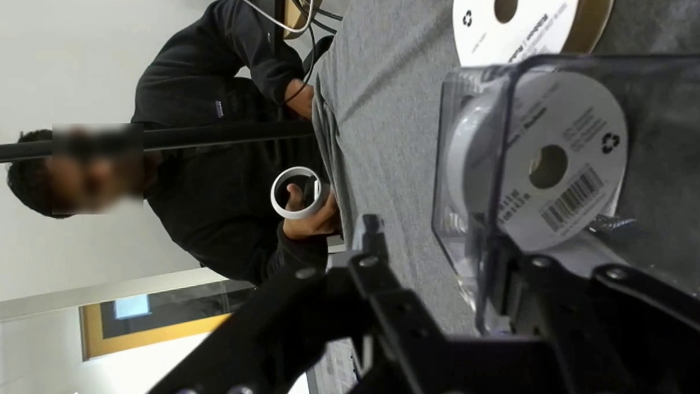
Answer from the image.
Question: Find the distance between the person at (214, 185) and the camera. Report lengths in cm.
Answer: 107.4

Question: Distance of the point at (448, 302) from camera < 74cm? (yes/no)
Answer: yes

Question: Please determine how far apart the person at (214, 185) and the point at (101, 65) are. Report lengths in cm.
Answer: 58.5

